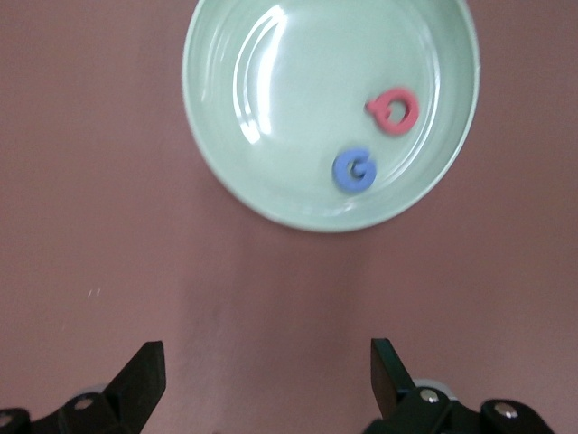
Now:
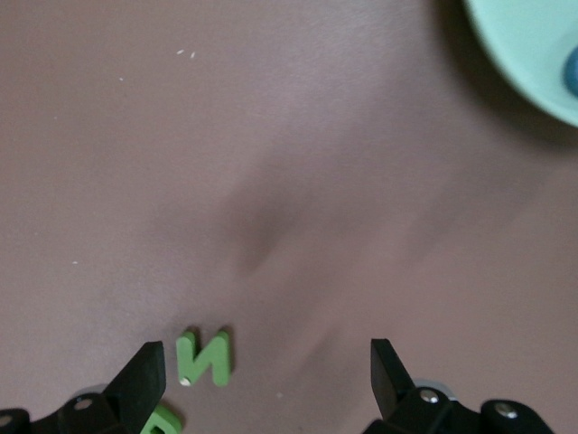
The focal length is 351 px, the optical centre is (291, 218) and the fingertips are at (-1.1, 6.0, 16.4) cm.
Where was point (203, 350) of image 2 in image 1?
out of view
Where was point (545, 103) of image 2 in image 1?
[319, 226]
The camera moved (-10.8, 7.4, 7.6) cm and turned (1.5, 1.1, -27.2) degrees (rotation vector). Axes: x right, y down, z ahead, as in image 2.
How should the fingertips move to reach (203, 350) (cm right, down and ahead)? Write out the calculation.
In image 1: out of view, so can't triangulate
Depth ≈ 20.7 cm
Right of the camera = (x - centre x) * depth / focal length = (203 - 291) * 20.7 / 351 = -5.2 cm
Down from the camera = (y - centre y) * depth / focal length = (350 - 218) * 20.7 / 351 = 7.8 cm
From the fingertips = (right, down, depth) - fingertips = (-5.2, 7.8, 20.7) - (-1.1, 6.0, 16.4) = (-4.1, 1.8, 4.3) cm
Between the fingers? no
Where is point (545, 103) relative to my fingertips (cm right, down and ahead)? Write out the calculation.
In image 1: (319, 226)
Lens distortion: small
Corrected for the turn = (319, 226) rotated by (-1.5, -1.1, 27.2) degrees = (304, 245)
Parallax in x = 304 - 545 = -241 px
Pixels from centre = 304 - 291 = 13 px
Depth = (focal length * move right - pixels from centre * move ahead) / parallax = (351 * (-10.8) - 13 * 7.6) / (-241) = (-3790.8 - 98.8) / (-241) = -3889.6 / (-241) = 16.1 cm
Right of the camera ≈ 11.8 cm
Down from the camera ≈ -5.3 cm
From the fingertips = (right, down, depth) - fingertips = (11.8, -5.3, 16.1) - (-1.1, 6.0, 16.4) = (12.9, -11.3, -0.3) cm
Between the fingers? no
